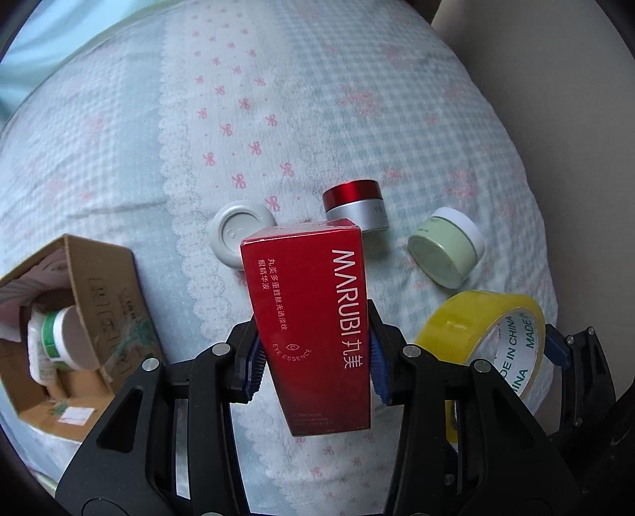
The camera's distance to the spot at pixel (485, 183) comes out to 0.26 metres.
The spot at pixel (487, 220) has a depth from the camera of 0.25 metres.
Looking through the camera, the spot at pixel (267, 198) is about 0.22 metres away.
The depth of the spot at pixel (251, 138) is 0.23 metres.
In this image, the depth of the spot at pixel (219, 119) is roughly 0.22 metres.
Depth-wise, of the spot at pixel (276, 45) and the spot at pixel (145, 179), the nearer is the spot at pixel (145, 179).
